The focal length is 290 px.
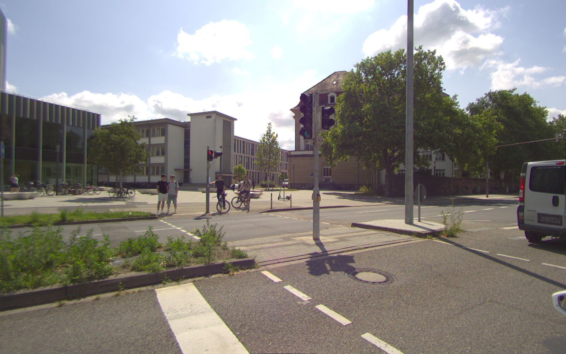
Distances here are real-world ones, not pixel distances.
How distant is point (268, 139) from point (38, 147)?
2740 centimetres

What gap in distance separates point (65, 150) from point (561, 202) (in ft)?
148

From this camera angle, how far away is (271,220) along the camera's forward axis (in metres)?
10.8

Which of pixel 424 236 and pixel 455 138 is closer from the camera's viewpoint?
pixel 424 236

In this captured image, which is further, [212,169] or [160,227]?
[212,169]

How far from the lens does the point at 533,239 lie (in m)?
7.19

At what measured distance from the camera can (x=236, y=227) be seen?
900 cm

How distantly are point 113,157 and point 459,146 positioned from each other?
29753mm

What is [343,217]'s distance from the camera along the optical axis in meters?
11.8

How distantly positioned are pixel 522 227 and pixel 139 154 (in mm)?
22355

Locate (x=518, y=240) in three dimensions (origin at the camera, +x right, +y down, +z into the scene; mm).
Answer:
(5636, 1422, 7012)

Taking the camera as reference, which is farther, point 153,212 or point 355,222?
point 153,212

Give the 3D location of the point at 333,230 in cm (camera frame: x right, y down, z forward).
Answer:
(133, 138, 806)

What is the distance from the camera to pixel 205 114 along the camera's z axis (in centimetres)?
5047

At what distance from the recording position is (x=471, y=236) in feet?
24.1

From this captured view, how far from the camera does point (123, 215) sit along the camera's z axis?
1190 cm

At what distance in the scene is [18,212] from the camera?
1241 cm

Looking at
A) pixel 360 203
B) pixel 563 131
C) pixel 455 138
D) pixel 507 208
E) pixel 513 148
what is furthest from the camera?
pixel 563 131

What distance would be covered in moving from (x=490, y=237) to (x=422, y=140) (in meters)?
22.2

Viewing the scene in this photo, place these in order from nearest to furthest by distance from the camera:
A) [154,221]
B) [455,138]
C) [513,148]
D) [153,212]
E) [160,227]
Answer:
[160,227] → [154,221] → [153,212] → [455,138] → [513,148]

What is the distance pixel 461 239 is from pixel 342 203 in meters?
12.9

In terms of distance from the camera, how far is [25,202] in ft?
52.5

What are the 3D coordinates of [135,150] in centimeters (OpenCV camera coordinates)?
(-1140, -206, 2209)
